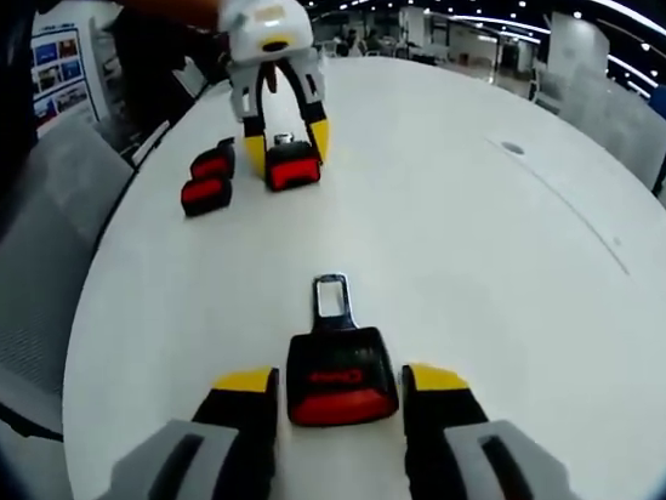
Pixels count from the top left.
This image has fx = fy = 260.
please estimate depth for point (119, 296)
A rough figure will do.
Point (119, 296) sits about 17 cm away.
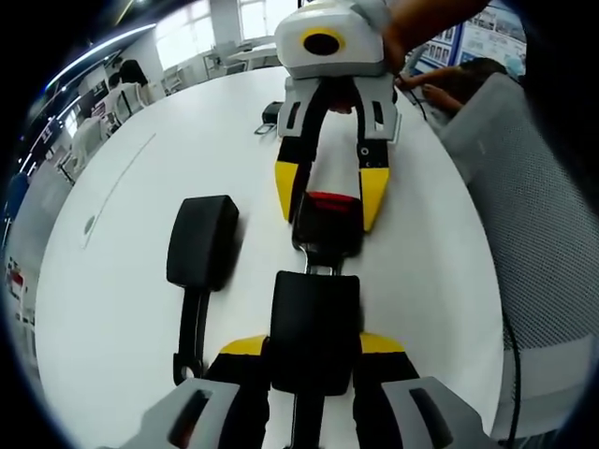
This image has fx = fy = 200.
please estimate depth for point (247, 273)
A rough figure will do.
Point (247, 273) sits about 14 cm away.
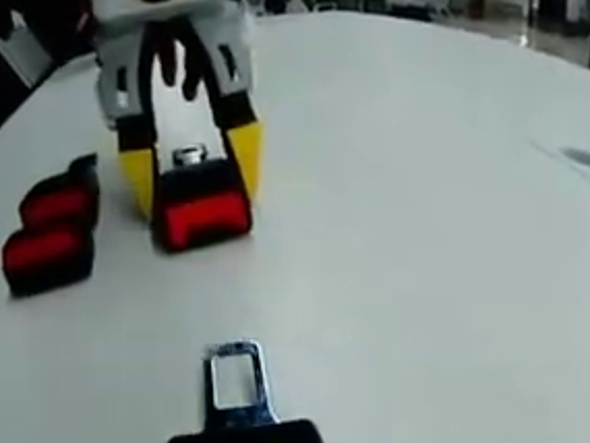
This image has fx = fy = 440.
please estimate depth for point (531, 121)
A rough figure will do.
Point (531, 121) sits about 42 cm away.
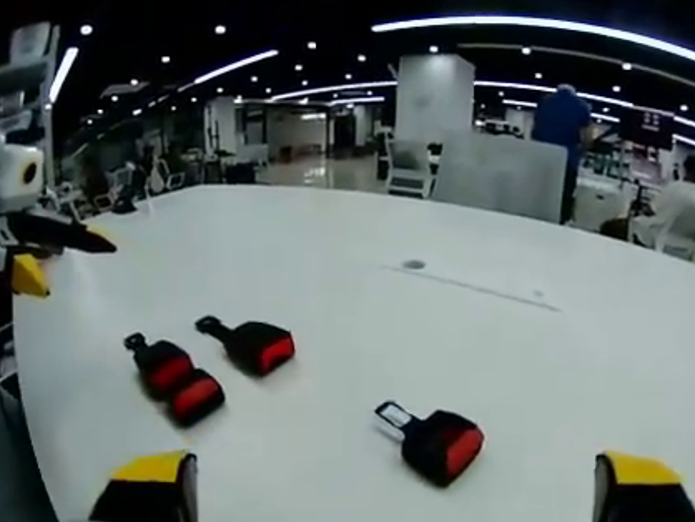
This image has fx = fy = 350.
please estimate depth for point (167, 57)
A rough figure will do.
Point (167, 57) sits about 444 cm away.
